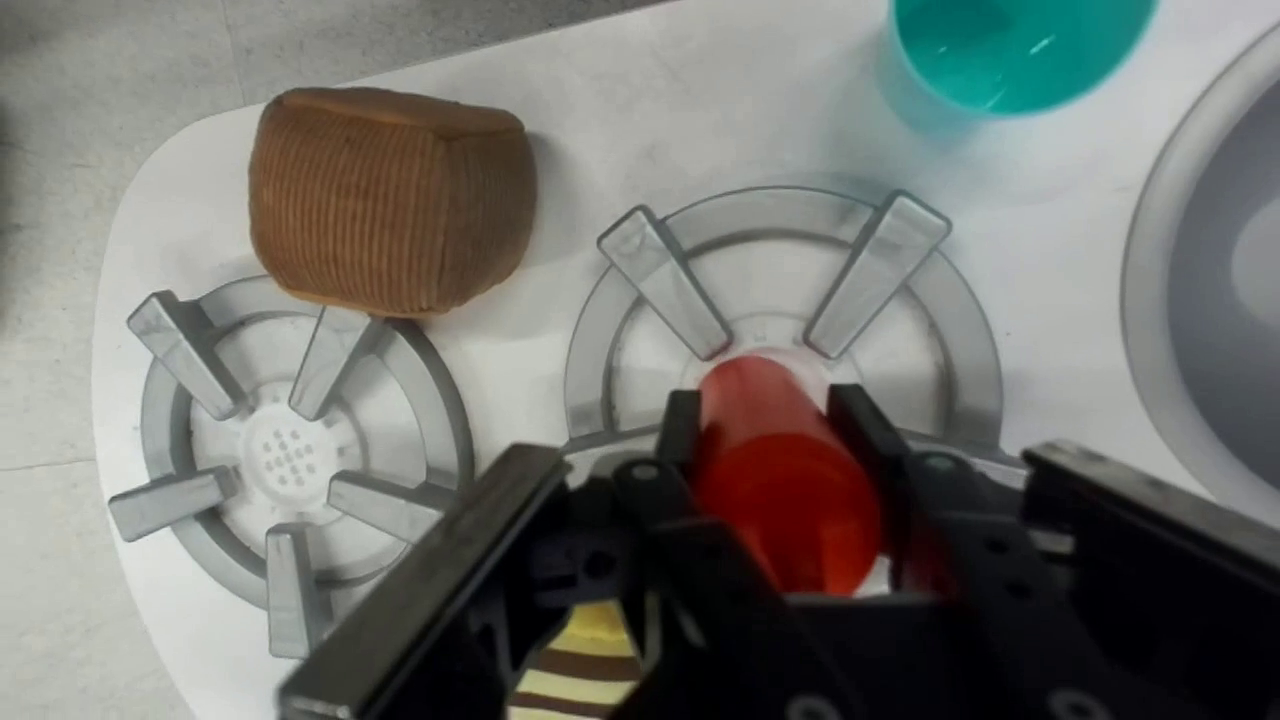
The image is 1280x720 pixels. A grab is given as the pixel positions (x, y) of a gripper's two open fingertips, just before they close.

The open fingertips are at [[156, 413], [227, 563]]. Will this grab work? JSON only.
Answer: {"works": true}

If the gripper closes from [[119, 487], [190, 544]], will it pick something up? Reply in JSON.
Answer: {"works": true}

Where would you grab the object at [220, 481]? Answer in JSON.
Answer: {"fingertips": [[167, 442], [216, 535]]}

